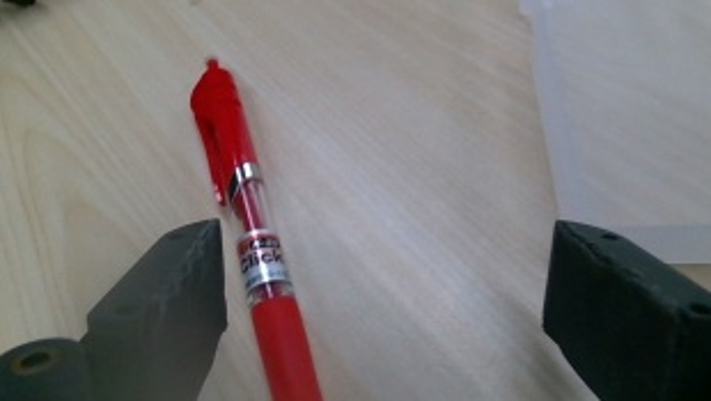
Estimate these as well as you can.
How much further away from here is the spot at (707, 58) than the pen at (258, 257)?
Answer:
32 millimetres farther.
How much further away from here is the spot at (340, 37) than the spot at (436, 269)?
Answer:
53 millimetres farther.
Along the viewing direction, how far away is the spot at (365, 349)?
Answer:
Somewhere near 118 millimetres.
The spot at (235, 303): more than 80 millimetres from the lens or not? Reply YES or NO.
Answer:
YES.
